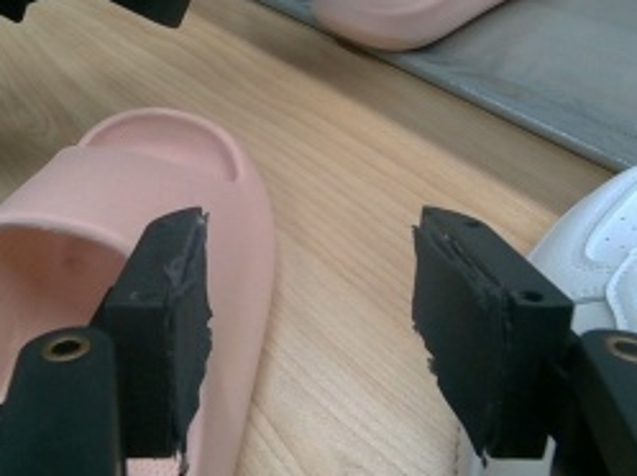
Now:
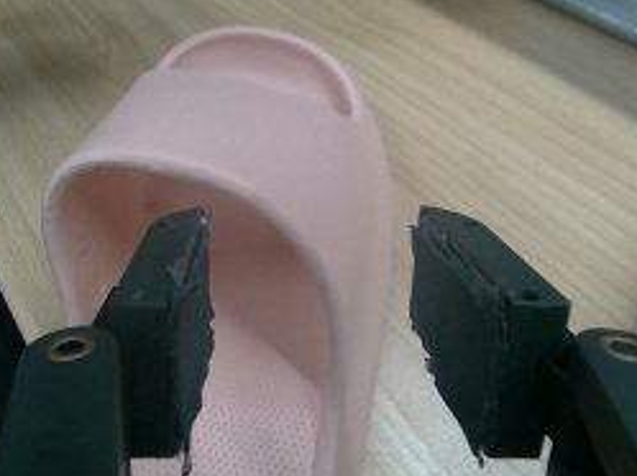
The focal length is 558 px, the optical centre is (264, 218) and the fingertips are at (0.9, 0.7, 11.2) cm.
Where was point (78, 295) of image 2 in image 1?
out of view
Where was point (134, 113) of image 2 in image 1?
[49, 182]
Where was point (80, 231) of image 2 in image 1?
out of view
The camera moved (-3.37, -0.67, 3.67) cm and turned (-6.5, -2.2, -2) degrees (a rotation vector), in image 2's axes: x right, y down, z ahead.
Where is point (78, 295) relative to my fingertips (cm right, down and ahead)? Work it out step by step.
Match in image 1: out of view, so can't triangulate
Estimated depth: about 16.2 cm
Right of the camera = (x - centre x) * depth / focal length = (78 - 264) * 16.2 / 558 = -5.4 cm
Down from the camera = (y - centre y) * depth / focal length = (295 - 218) * 16.2 / 558 = 2.2 cm
From the fingertips = (right, down, depth) - fingertips = (-5.4, 2.2, 16.2) - (0.9, 0.7, 11.2) = (-6.3, 1.5, 5.0) cm
Would the fingertips close on that exact spot? no
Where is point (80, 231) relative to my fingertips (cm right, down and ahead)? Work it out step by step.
Match in image 1: out of view, so can't triangulate
Estimated depth: about 16.4 cm
Right of the camera = (x - centre x) * depth / focal length = (80 - 264) * 16.4 / 558 = -5.4 cm
Down from the camera = (y - centre y) * depth / focal length = (231 - 218) * 16.4 / 558 = 0.4 cm
From the fingertips = (right, down, depth) - fingertips = (-5.4, 0.4, 16.4) - (0.9, 0.7, 11.2) = (-6.3, -0.3, 5.2) cm
Would the fingertips close on that exact spot? no
